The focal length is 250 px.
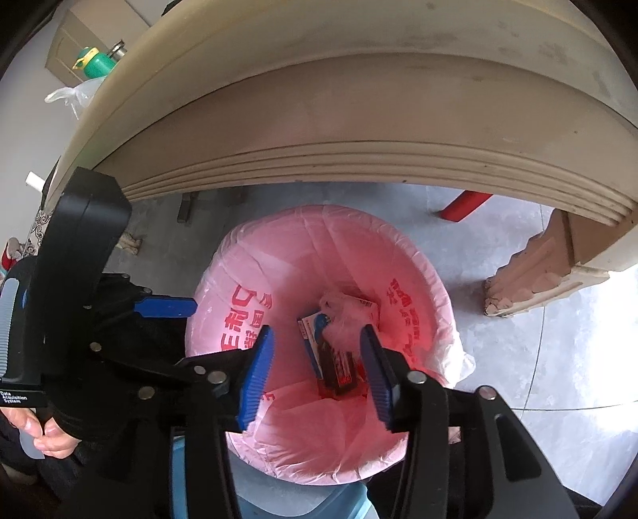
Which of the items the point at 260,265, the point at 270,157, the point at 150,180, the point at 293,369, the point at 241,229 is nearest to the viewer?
the point at 270,157

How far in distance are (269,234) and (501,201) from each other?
49.3cm

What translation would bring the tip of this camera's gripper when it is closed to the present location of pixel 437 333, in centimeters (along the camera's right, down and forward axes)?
(8.6, 0.9, 2.8)

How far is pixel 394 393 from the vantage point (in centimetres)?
6.9

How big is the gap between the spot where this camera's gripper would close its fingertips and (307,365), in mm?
281

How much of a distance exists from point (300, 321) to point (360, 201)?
0.970ft

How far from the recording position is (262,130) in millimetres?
90

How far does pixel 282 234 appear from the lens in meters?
0.25

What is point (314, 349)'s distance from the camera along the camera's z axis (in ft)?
1.26

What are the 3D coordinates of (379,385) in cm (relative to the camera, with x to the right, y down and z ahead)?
(2.3, 4.2, 8.0)

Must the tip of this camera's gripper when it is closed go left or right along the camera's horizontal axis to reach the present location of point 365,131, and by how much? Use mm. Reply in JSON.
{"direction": "right", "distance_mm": 18}

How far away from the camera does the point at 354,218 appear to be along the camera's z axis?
204 mm

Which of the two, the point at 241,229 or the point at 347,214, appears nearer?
the point at 347,214

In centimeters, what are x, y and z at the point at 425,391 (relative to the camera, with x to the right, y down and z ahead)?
(3.4, 3.8, 6.4)

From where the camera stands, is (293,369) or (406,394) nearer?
(406,394)

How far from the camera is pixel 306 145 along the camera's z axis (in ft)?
0.33

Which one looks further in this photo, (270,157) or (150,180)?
(150,180)

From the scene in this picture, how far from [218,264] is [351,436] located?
0.23 metres

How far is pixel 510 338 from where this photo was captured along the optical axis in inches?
13.02

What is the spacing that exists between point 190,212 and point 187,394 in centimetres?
78.8

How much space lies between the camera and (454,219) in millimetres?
427

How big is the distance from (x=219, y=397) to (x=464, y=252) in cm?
47.2

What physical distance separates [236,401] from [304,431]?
21.5 cm

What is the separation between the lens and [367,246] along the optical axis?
8.91 inches

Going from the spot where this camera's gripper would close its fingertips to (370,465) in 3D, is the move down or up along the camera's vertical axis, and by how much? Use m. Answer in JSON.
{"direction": "down", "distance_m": 0.111}

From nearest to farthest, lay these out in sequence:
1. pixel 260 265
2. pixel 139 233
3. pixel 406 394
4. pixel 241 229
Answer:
1. pixel 406 394
2. pixel 241 229
3. pixel 260 265
4. pixel 139 233

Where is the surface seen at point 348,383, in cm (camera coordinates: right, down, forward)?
(5.1, 17.9, 35.6)
